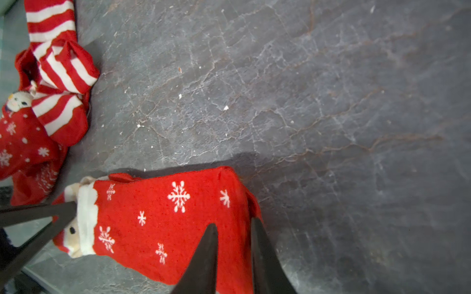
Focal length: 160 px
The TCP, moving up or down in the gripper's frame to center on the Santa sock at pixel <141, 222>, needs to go 1.3 inches down.
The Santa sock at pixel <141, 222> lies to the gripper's left.
